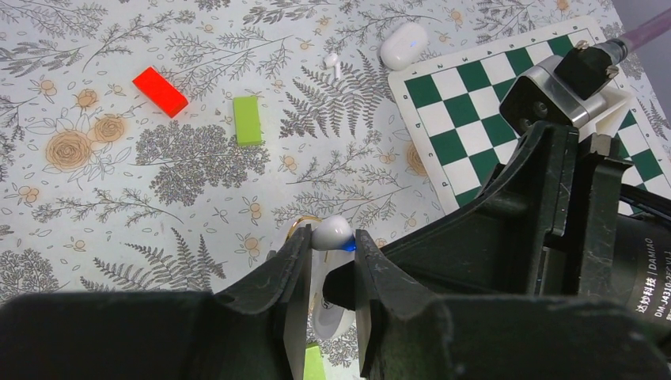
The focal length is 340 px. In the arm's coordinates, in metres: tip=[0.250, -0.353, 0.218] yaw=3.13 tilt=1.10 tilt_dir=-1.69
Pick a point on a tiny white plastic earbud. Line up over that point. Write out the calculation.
Tiny white plastic earbud: pixel (331, 235)
Spot straight below the gripper: (332, 236)
Gap right in the image ≈ -0.003 m
Gap up in the image ≈ -0.001 m
Image right, in the arm's axes = (cos(yaw), sin(yaw)) = (cos(3.13), sin(3.13)) = (-1.000, 0.012)
Image up, in the arm's axes = (-sin(yaw), cos(yaw)) = (-0.012, -1.000)
Move = gap right * image right + gap up * image up = -0.003 * (-1.000, 0.012) + (-0.001) * (-0.012, -1.000) = (0.003, 0.001) m
Goal = tip + move = (0.250, -0.353) + (0.003, 0.001) = (0.253, -0.352) m
Length of the move = sqrt(0.003^2 + 0.001^2) = 0.003 m
Lined up already (within 0.02 m)? 0.003 < 0.02, so yes
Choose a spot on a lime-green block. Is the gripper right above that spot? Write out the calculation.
Lime-green block: pixel (245, 106)
Spot straight below the gripper: (332, 236)
Gap right in the image ≈ -0.057 m
Gap up in the image ≈ 0.151 m
Image right, in the arm's axes = (cos(yaw), sin(yaw)) = (cos(3.13), sin(3.13)) = (-1.000, 0.012)
Image up, in the arm's axes = (-sin(yaw), cos(yaw)) = (-0.012, -1.000)
Move = gap right * image right + gap up * image up = -0.057 * (-1.000, 0.012) + 0.151 * (-0.012, -1.000) = (0.055, -0.152) m
Goal = tip + move = (0.250, -0.353) + (0.055, -0.152) = (0.305, -0.505) m
Length of the move = sqrt(0.055^2 + (-0.152)^2) = 0.162 m
Lined up (within 0.02 m)? 0.162 >= 0.02, so no
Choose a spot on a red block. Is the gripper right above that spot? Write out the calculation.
Red block: pixel (149, 82)
Spot straight below the gripper: (332, 236)
Gap right in the image ≈ -0.153 m
Gap up in the image ≈ 0.169 m
Image right, in the arm's axes = (cos(yaw), sin(yaw)) = (cos(3.13), sin(3.13)) = (-1.000, 0.012)
Image up, in the arm's axes = (-sin(yaw), cos(yaw)) = (-0.012, -1.000)
Move = gap right * image right + gap up * image up = -0.153 * (-1.000, 0.012) + 0.169 * (-0.012, -1.000) = (0.151, -0.171) m
Goal = tip + move = (0.250, -0.353) + (0.151, -0.171) = (0.401, -0.524) m
Length of the move = sqrt(0.151^2 + (-0.171)^2) = 0.228 m
Lined up (within 0.02 m)? 0.228 >= 0.02, so no
